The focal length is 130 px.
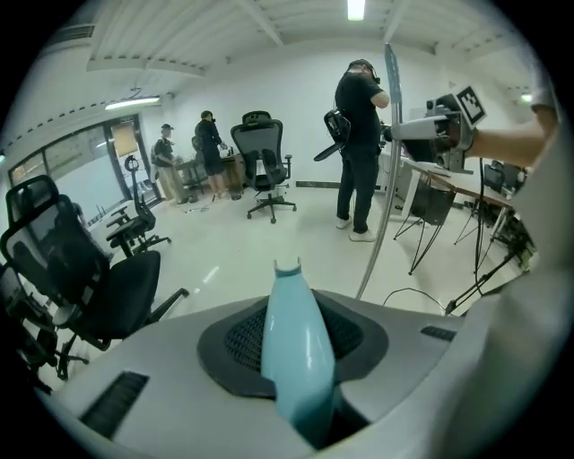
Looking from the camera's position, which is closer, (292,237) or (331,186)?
(292,237)

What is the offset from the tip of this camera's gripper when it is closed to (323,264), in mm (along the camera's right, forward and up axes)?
(270, 923, -257)

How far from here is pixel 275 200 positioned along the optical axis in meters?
1.809

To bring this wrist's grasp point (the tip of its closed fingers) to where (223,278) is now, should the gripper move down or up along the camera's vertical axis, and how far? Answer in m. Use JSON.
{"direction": "down", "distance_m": 0.372}

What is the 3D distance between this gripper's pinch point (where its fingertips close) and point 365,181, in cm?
109.3

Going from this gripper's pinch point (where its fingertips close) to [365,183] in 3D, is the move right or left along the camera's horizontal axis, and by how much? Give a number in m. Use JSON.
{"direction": "right", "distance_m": 0.594}

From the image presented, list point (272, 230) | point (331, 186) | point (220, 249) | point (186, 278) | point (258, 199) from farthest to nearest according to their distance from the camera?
point (331, 186), point (258, 199), point (272, 230), point (220, 249), point (186, 278)

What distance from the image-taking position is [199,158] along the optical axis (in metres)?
1.960

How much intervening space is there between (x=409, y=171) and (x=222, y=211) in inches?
118.75

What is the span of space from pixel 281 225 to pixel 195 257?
0.989 metres

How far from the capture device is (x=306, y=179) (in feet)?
8.240

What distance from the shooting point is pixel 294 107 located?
1.831 metres

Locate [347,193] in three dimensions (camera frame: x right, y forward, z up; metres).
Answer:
(0.577, 1.238, 0.320)

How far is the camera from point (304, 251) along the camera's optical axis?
3.853 feet

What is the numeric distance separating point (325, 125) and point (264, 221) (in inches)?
72.67

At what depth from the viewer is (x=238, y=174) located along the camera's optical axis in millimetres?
2407

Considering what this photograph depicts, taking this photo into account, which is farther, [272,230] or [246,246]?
[272,230]

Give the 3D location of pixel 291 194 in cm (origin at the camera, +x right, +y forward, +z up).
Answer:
(6.3, 233.1, 56.0)

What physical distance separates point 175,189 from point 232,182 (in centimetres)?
148.3

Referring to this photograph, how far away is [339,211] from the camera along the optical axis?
137.1 centimetres

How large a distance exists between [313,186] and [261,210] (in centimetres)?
119.3

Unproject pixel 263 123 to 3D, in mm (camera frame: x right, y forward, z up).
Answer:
(-231, 1063, 950)

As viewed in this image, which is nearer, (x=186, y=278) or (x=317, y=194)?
(x=186, y=278)

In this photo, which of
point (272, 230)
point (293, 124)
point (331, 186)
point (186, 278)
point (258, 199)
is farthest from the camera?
point (331, 186)

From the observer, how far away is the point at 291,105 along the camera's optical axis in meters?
1.822

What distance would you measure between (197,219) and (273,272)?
1.646 meters

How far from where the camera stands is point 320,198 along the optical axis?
81.82 inches
